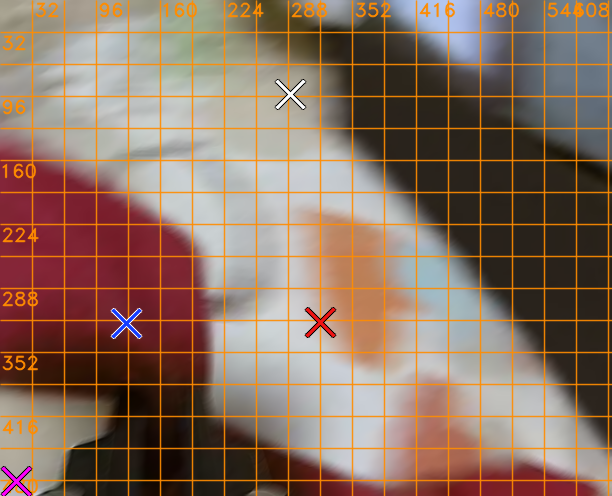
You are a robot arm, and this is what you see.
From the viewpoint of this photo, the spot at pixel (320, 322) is 27.1 cm away.
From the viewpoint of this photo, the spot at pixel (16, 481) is 14.5 cm away.
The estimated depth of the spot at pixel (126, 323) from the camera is 14.3 cm.
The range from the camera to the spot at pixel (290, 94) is 39.9 cm.
